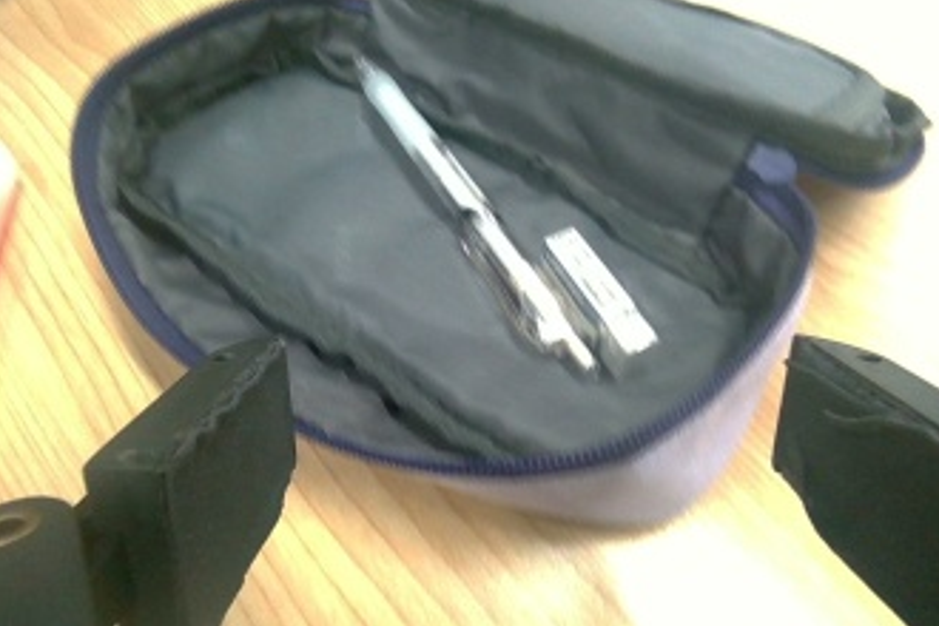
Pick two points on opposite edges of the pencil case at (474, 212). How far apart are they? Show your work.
True size ≈ 21.0 cm
Endpoints: (91, 85), (795, 320)
Size in the image = sqrt((795 - 91)^2 + (320 - 85)^2) = 742 px
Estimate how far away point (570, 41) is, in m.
0.202
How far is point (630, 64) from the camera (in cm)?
19.4
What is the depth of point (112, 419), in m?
0.176
